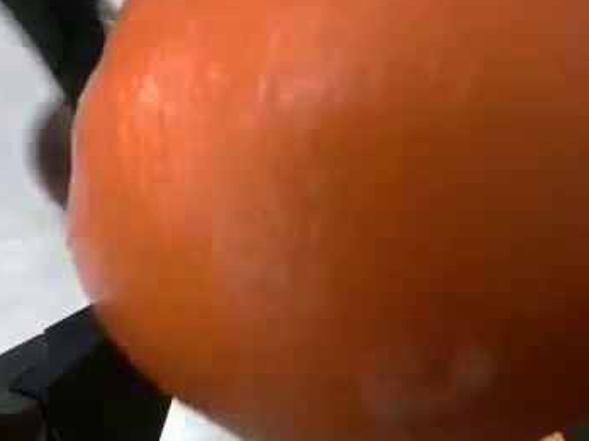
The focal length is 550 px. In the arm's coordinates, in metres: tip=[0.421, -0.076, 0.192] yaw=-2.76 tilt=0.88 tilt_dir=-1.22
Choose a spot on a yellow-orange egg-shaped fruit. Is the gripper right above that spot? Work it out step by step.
Yellow-orange egg-shaped fruit: pixel (392, 182)
Where the gripper would land: (349, 290)
Offset right in the picture ≈ -0.001 m
Offset up in the picture ≈ -0.006 m (measured in the arm's xy plane; from this camera angle, the point appears above the landing spot)
Picture right, in the arm's axes = (cos(yaw), sin(yaw)) = (cos(-2.76), sin(-2.76)) = (-0.928, -0.372)
Picture up, in the arm's axes = (-sin(yaw), cos(yaw)) = (0.372, -0.928)
Move = offset right × picture right + offset up × picture up = -0.001 × (-0.928, -0.372) + (-0.006) × (0.372, -0.928) = (-0.001, 0.006) m
Goal = tip + move = (0.421, -0.076) + (-0.001, 0.006) = (0.420, -0.070) m
Length of the move = √((-0.001)² + 0.006²) = 0.006 m
Lined up (within 0.02 m)? 0.006 < 0.02, so yes
